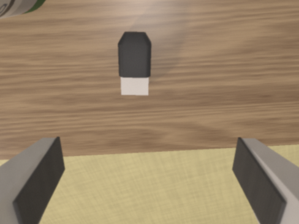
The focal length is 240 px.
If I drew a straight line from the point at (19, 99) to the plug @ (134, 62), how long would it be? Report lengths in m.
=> 0.094 m
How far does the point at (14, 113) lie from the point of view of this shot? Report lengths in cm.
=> 18.8 cm
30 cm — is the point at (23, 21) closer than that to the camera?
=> Yes
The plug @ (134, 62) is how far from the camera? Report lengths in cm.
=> 15.5 cm
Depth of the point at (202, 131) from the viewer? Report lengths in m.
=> 0.198 m
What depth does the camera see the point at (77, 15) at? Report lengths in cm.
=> 15.7 cm
